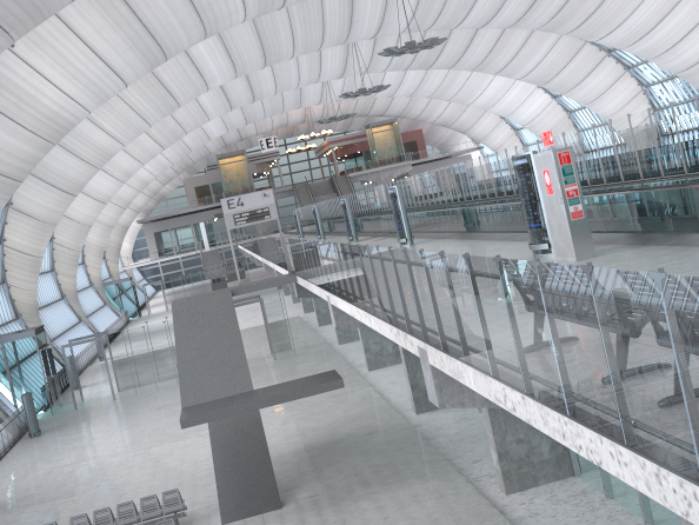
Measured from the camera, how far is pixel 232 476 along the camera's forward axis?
2675cm

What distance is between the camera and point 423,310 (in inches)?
445

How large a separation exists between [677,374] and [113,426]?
39696 millimetres

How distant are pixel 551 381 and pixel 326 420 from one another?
89.5ft

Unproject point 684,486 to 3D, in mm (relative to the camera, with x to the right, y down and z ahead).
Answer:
(1689, 1130, 5245)

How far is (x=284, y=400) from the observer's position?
23.2 metres

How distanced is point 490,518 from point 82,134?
45.1 m

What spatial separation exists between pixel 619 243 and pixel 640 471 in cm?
1220

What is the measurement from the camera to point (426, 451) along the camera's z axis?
27.1 meters

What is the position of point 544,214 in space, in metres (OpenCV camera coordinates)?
(3.39, -0.82, 17.95)

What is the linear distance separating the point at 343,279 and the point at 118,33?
2737 cm

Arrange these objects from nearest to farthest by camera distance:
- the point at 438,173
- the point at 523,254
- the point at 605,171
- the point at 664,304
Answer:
1. the point at 664,304
2. the point at 523,254
3. the point at 605,171
4. the point at 438,173

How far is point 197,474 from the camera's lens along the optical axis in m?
30.7

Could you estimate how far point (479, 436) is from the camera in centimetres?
2777

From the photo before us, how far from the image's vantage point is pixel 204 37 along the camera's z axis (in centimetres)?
4773

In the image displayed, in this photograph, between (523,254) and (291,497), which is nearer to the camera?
(523,254)

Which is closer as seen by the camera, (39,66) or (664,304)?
(664,304)

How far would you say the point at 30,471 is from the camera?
1471 inches

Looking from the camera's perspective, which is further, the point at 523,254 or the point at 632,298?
the point at 523,254

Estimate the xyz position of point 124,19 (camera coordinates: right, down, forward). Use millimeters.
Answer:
(-8961, -9695, 41776)

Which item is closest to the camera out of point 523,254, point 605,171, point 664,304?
point 664,304

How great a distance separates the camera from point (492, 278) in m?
8.03

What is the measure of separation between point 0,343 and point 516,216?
32.9 meters
